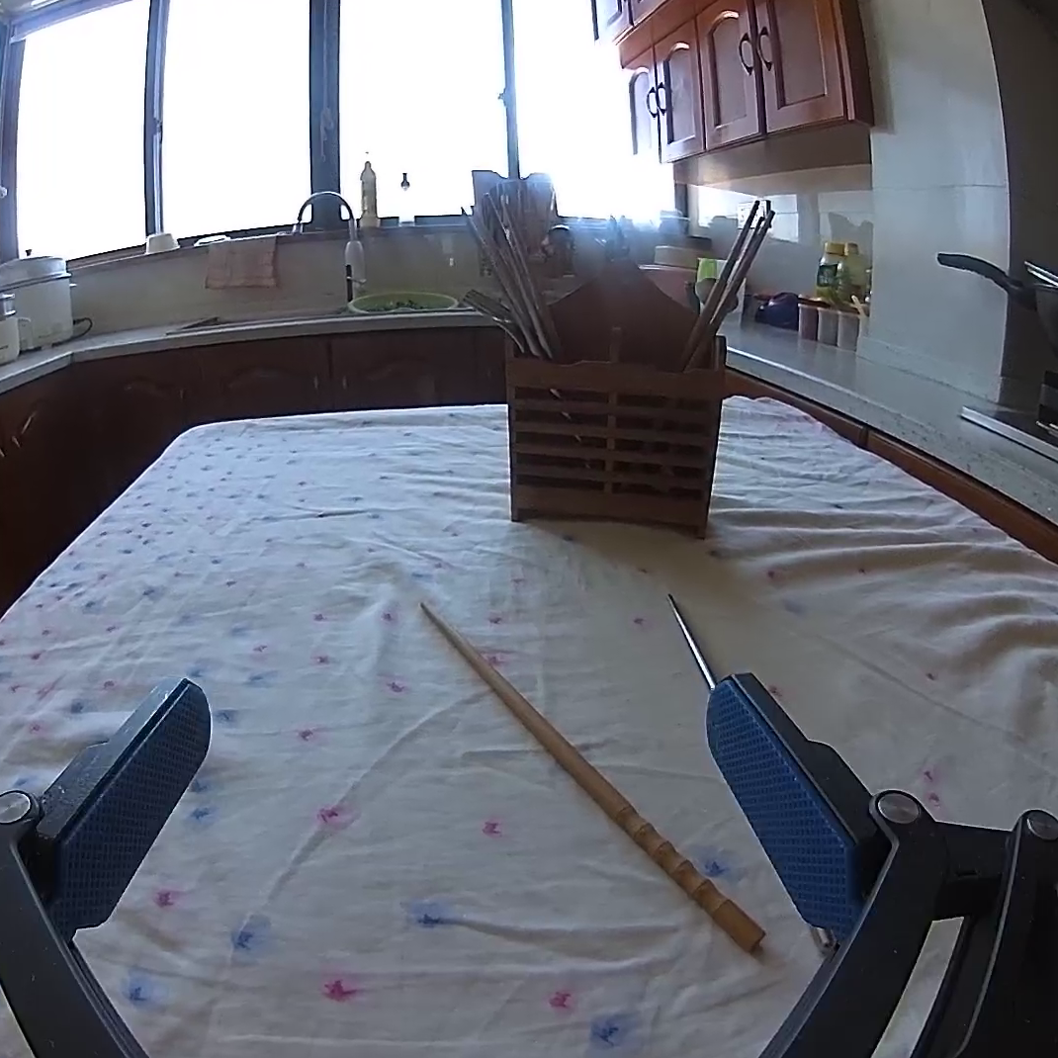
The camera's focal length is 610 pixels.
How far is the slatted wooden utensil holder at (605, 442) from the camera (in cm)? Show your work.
True size ≈ 14.2 cm
Opposite edges: (509, 437), (718, 437)
Size in the image = 718 - 509 = 209 px
Depth = focal length × true size / size in the image = 610 × 14.2 / 209 = 41.4 cm
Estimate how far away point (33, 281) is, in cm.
145.5
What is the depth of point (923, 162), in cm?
66.3
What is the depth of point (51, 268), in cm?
150.8
